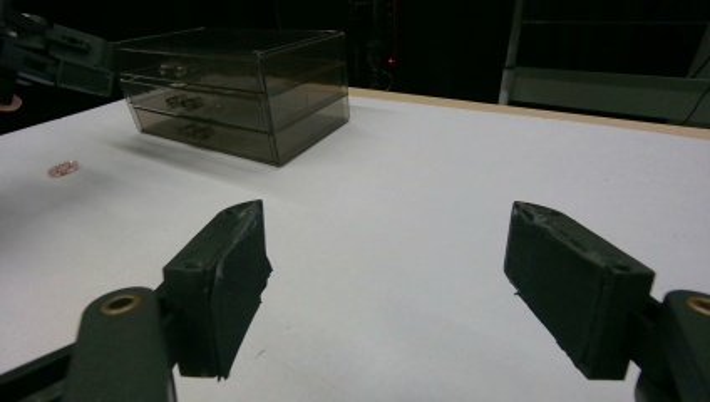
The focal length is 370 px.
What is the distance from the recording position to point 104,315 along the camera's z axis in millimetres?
57

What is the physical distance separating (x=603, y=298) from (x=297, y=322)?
0.16m

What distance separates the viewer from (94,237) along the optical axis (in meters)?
0.28

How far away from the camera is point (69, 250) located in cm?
26.4

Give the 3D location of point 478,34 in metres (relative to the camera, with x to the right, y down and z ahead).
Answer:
(0.489, -0.657, 1.432)

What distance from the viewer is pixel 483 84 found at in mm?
1513

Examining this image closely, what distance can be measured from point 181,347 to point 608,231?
0.887 feet

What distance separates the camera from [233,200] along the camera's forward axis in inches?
12.16

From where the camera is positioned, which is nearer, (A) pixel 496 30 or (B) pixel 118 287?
(B) pixel 118 287

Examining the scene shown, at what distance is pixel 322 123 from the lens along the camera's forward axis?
1.298ft

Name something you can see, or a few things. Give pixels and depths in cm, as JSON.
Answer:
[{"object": "box", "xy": [243, 89], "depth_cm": 32.4}]

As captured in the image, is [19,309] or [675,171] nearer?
[19,309]

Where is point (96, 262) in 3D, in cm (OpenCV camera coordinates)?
(-17.9, 4.3, 25.1)

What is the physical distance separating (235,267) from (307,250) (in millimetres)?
176

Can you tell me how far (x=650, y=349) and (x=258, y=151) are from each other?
1.091ft

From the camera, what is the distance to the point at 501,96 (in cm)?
146.9

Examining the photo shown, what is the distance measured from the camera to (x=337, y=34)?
38.0 cm

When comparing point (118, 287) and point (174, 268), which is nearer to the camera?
point (174, 268)
